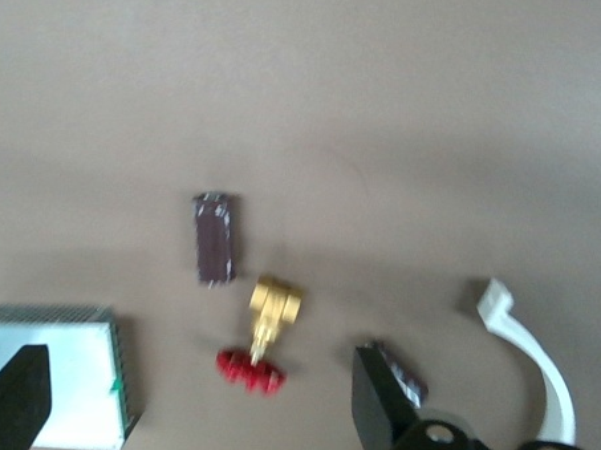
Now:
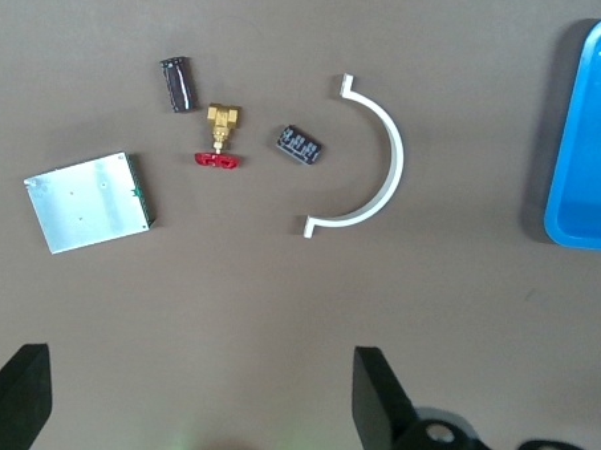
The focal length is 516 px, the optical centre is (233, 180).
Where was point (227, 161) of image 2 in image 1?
[268, 374]
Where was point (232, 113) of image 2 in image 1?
[292, 302]
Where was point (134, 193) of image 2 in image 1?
[112, 388]
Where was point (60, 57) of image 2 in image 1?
[46, 151]
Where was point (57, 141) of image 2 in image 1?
[20, 269]
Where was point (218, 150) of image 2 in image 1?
[257, 355]
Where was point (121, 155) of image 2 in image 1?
[104, 328]
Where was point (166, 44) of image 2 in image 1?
[210, 167]
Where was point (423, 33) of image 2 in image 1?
out of view
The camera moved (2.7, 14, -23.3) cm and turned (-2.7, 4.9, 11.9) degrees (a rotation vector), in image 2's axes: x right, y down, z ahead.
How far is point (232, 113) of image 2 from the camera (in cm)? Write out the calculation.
Same point in image 1: (292, 302)
Lens distortion: small
With the camera's turn undone = (292, 302) rotated by (2.7, -4.9, -11.9) degrees = (269, 266)
Shift in y = 266 − 113 = 153 px
Pixels from centre = 266 − 180 = 86 px
Depth = (focal length × move down − pixels from centre × move ahead) ÷ shift = (516 × 14 − 86 × (-23.3)) ÷ 153 = (7224 − (-2003.8)) ÷ 153 = 9227.8 ÷ 153 = 60.3 cm
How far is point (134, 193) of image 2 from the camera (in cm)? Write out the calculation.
Same point in image 1: (112, 388)
Lens distortion: small
With the camera's turn undone = (112, 388) rotated by (2.7, -4.9, -11.9) degrees = (111, 389)
Shift in y = 389 − 193 = 196 px
Pixels from centre = 389 − 180 = 209 px
Depth = (focal length × move down − pixels from centre × move ahead) ÷ shift = (516 × 14 − 209 × (-23.3)) ÷ 196 = (7224 − (-4869.7)) ÷ 196 = 12093.7 ÷ 196 = 61.7 cm
